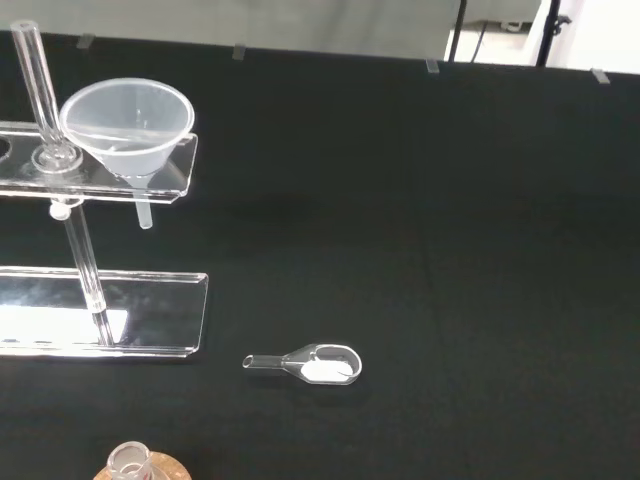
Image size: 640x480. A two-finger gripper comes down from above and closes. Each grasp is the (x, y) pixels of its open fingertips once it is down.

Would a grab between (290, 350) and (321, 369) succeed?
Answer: No

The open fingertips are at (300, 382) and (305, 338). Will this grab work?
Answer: Yes

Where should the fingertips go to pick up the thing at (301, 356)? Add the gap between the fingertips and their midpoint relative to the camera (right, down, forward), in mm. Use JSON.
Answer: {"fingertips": [[275, 358], [365, 363]], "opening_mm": 83, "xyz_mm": [-1, 111, 562]}

